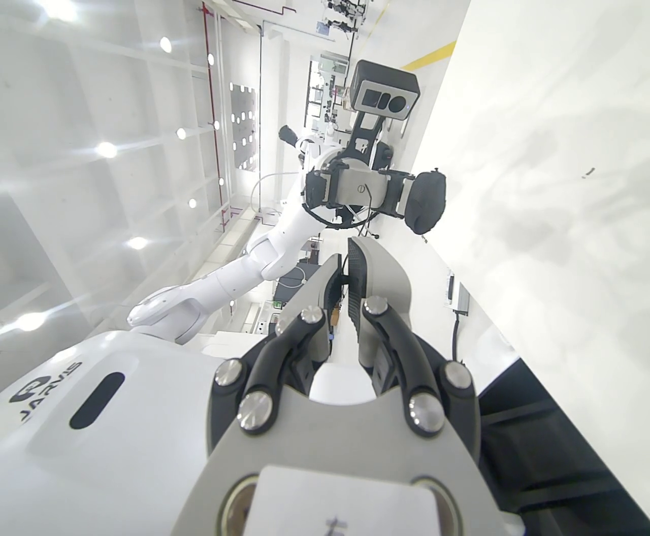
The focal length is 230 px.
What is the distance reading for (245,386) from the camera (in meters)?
0.072

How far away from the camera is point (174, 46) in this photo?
16.037 feet

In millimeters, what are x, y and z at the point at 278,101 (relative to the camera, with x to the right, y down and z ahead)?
(-1926, -4304, 6524)

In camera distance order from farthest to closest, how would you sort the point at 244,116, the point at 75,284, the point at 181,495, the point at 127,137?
the point at 244,116 > the point at 127,137 > the point at 75,284 > the point at 181,495

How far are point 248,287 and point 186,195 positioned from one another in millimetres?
6688

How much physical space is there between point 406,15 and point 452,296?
3.756 meters

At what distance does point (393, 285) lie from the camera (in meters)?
0.096

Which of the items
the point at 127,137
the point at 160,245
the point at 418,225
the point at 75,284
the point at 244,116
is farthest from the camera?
the point at 244,116

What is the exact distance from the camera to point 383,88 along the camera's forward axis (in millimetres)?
219

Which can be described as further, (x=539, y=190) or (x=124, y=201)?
(x=124, y=201)

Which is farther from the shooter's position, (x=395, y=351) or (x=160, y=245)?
(x=160, y=245)

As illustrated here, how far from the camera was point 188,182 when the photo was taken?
583.7 cm

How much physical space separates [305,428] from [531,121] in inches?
16.90

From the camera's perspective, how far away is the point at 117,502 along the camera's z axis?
258mm

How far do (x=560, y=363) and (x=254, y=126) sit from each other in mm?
8086

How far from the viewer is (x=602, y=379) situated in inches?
7.93

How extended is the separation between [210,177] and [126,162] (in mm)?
2303

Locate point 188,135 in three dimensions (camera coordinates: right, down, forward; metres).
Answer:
(-3.854, -2.838, 5.589)

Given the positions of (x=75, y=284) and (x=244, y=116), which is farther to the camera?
(x=244, y=116)

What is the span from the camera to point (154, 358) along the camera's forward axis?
36.5cm

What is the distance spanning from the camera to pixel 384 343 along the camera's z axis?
79 millimetres

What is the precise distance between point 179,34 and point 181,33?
115mm

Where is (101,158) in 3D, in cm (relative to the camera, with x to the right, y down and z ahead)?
(-424.5, -160.5, 394.9)
